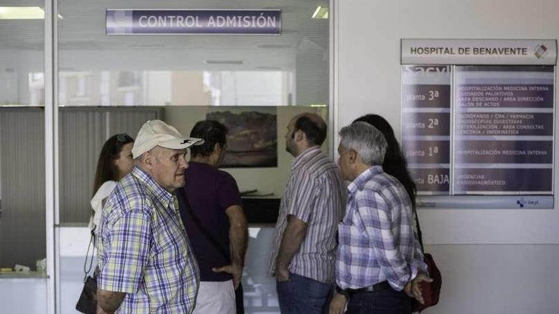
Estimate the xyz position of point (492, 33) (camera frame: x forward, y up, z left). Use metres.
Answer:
(4.73, 0.80, -1.38)

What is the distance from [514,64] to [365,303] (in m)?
2.15

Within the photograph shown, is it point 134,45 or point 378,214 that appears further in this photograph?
point 134,45

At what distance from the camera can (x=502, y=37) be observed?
4738 mm

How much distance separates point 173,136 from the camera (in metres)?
2.85

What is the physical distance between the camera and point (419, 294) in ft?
11.3

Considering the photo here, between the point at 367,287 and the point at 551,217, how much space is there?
6.45ft

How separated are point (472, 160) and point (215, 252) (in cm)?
184

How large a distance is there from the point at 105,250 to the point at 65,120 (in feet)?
7.86

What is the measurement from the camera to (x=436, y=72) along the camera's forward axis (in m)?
4.68

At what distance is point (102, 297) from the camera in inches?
103

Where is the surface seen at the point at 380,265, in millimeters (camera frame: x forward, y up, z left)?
(3326, -493, -457)

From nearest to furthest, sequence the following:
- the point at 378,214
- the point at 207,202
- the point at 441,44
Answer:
the point at 378,214 < the point at 207,202 < the point at 441,44

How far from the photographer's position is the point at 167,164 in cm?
285

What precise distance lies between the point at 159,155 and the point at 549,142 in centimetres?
294

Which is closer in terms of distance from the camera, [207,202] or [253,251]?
[207,202]

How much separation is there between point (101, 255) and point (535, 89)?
318 cm

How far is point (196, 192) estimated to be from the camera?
156 inches

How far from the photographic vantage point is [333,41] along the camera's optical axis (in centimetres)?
474

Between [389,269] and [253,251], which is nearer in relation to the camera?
[389,269]

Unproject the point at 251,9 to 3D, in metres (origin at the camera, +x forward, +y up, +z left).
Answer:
(4.82, 0.97, 0.19)

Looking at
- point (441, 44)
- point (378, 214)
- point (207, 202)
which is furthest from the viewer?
point (441, 44)

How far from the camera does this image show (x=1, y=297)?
191 inches
